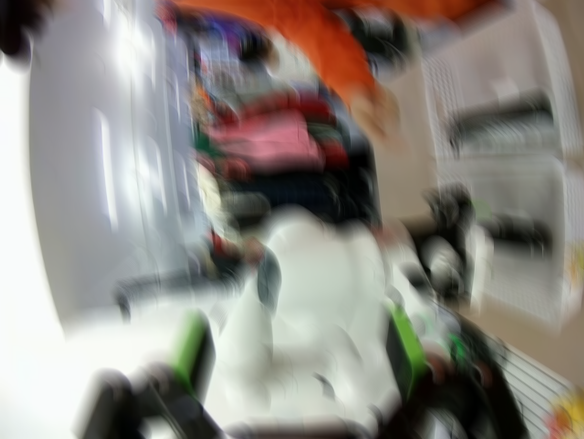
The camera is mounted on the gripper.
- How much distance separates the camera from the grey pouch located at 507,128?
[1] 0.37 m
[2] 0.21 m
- 1
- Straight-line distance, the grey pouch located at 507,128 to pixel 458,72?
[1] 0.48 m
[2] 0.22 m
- 2
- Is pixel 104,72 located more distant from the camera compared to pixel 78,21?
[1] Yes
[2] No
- 1
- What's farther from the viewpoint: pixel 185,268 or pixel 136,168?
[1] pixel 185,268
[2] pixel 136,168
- 1
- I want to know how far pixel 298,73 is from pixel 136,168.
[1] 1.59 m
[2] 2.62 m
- 2
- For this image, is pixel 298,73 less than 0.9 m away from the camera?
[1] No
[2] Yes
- 1
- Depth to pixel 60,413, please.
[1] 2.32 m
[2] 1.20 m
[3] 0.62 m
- 2
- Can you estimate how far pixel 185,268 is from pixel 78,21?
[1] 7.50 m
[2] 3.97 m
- 2
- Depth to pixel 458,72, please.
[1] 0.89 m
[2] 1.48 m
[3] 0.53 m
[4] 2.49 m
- 3
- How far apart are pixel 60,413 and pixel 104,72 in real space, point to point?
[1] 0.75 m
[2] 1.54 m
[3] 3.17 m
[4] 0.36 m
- 3
